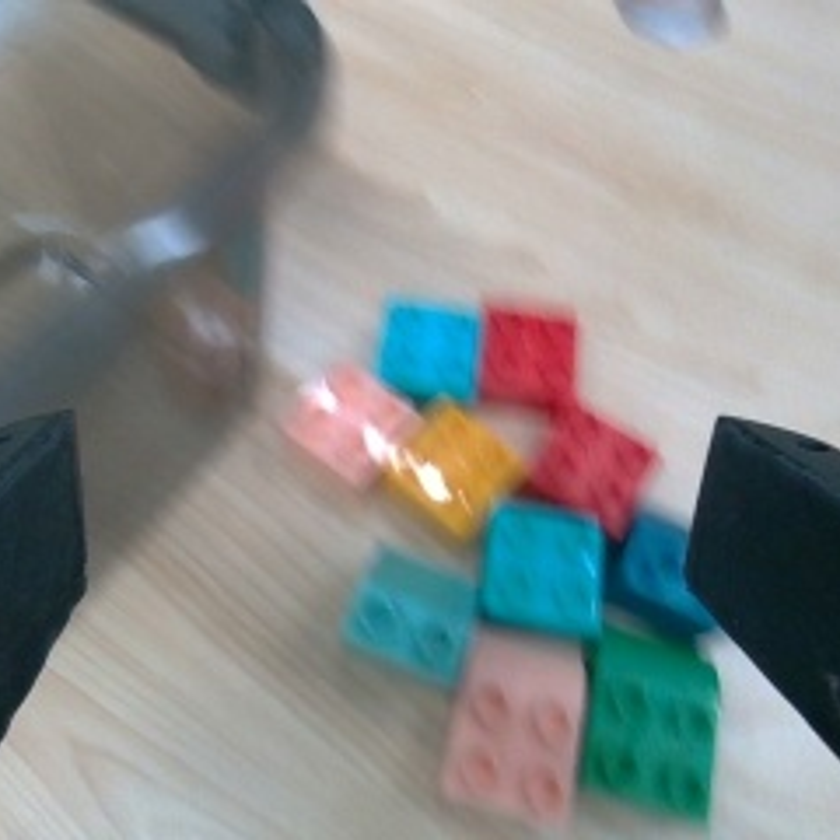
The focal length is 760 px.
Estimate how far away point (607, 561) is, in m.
0.223
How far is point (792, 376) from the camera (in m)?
0.262
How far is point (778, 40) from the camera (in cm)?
33.6
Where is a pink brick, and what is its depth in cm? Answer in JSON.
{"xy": [519, 701], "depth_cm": 20.0}
